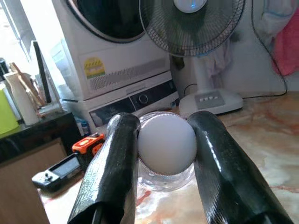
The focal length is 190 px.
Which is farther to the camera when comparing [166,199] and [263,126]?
[263,126]

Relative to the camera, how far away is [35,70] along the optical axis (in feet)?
3.021

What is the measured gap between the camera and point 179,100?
1.145 m

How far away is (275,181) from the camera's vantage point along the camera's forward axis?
1.098ft

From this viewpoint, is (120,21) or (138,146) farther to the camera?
(120,21)

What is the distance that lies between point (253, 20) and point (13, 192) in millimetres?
1277

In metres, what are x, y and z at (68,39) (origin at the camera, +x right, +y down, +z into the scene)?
(-0.329, -0.286, 0.759)

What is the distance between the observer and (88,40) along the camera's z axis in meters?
0.800

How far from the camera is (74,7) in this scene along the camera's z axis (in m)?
0.748

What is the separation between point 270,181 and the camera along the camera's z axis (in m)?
0.339

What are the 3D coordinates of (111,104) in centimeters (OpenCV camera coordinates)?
(-18.7, -2.9, 92.6)

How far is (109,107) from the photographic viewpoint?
36.15 inches

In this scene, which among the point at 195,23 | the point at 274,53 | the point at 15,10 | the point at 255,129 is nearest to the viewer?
the point at 255,129

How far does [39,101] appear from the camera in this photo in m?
0.879

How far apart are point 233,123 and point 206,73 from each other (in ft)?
0.951

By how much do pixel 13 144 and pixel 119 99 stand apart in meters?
0.497

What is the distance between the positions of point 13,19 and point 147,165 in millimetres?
1494
